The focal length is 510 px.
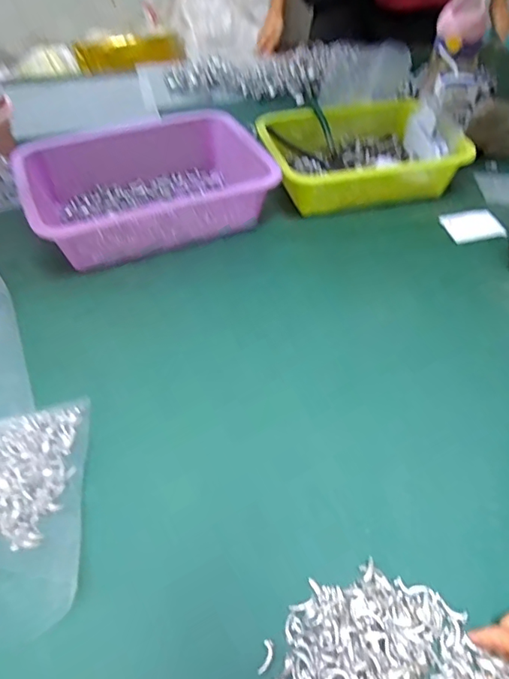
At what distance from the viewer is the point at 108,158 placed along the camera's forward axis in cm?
71.9

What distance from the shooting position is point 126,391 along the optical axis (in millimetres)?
499

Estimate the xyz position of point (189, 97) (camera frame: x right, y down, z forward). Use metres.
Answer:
(-0.125, -0.466, 0.986)

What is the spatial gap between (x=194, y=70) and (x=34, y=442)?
0.849m

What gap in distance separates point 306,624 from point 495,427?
24.3 centimetres

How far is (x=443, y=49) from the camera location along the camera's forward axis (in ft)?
2.516

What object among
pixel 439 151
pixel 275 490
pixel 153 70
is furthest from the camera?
pixel 153 70

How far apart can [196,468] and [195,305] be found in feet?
0.732

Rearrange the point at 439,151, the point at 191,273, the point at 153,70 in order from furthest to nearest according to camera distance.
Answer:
1. the point at 153,70
2. the point at 439,151
3. the point at 191,273

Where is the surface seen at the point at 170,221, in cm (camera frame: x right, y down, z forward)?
(-10.6, -14.9, 64.9)

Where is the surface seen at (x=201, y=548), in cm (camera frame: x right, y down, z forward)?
(-4.0, 15.8, 38.8)

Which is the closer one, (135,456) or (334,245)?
(135,456)

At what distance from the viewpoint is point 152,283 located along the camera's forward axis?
619 mm

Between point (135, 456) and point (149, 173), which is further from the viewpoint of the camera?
point (149, 173)

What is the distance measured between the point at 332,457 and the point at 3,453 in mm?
281

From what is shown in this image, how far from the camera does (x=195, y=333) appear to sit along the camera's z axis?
22.37 inches

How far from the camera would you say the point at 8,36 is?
1749 millimetres

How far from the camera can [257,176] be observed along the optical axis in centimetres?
65.1

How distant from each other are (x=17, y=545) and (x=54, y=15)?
6.386 feet

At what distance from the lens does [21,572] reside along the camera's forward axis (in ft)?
1.223

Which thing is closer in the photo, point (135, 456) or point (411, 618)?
point (411, 618)

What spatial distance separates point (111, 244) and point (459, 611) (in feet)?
1.674

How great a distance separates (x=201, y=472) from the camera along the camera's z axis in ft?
1.424
